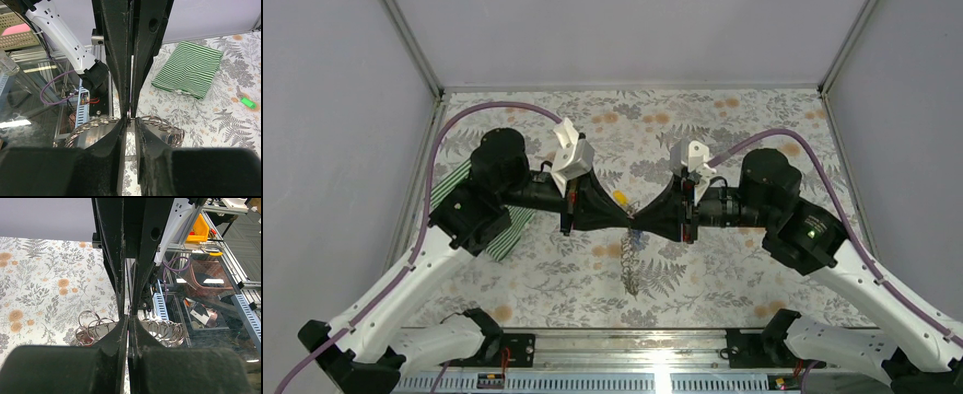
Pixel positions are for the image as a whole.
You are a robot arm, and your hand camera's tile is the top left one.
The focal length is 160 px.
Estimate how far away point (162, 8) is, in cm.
11.6
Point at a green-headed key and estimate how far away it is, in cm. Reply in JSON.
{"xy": [245, 102], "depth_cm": 53.3}
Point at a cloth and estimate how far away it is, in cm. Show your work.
Position in the image: (189, 69)
Edge pixels: (165, 62), (213, 77)
Size in the image = √((213 - 165)² + (77 - 62)²) = 50 px
Physical size ≈ 19.0 cm
Distance = focal length × physical size / size in the image = 160 × 19.0 / 50 = 60.8 cm
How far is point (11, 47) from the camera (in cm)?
81.6
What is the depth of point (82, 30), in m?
0.712
